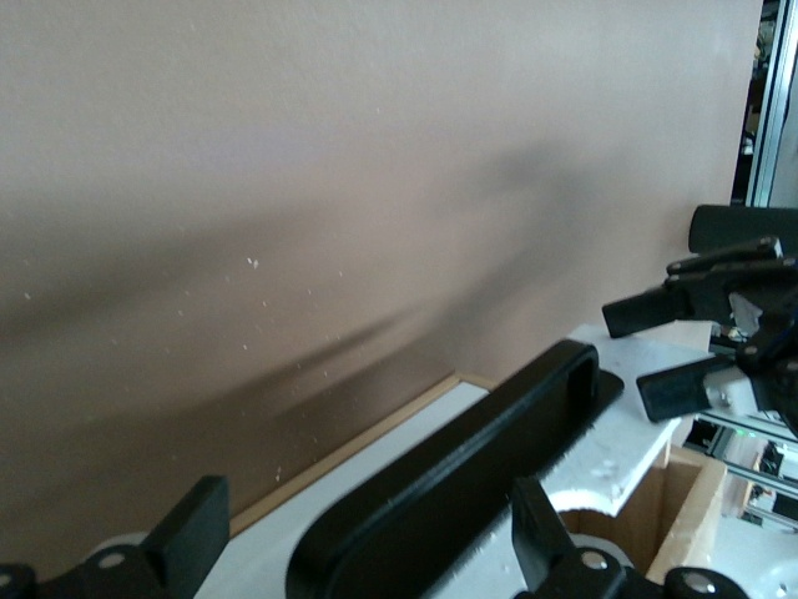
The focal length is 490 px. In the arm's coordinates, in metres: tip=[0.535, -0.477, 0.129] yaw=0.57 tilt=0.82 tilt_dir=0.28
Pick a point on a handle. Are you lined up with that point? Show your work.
Handle: pixel (461, 481)
Going straight down, the gripper lands at: (198, 373)
Error right in the picture ≈ 0.050 m
Error up in the picture ≈ -0.025 m
Picture right, in the arm's axes = (cos(yaw), sin(yaw)) = (cos(0.57), sin(0.57)) = (0.842, 0.540)
Picture up, in the arm's axes = (-sin(yaw), cos(yaw)) = (-0.540, 0.842)
Move = error right × picture right + error up × picture up = 0.050 × (0.842, 0.540) + (-0.025) × (-0.540, 0.842) = (0.056, 0.006) m
Target = tip + move = (0.535, -0.477) + (0.056, 0.006) = (0.591, -0.471) m
Distance to move = √(0.056² + 0.006²) = 0.056 m
Lined up (within 0.02 m)? 0.056 ≥ 0.02, so no
